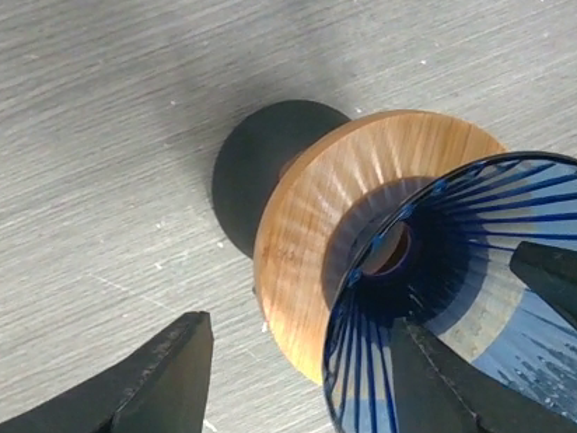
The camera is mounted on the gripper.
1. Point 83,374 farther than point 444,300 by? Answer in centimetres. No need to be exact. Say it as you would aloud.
twelve centimetres
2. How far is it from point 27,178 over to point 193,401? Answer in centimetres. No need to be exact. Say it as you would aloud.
twenty-one centimetres
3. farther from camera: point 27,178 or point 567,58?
point 567,58
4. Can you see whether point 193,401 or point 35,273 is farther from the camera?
point 35,273
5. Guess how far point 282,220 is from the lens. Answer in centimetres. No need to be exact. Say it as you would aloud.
eighteen centimetres
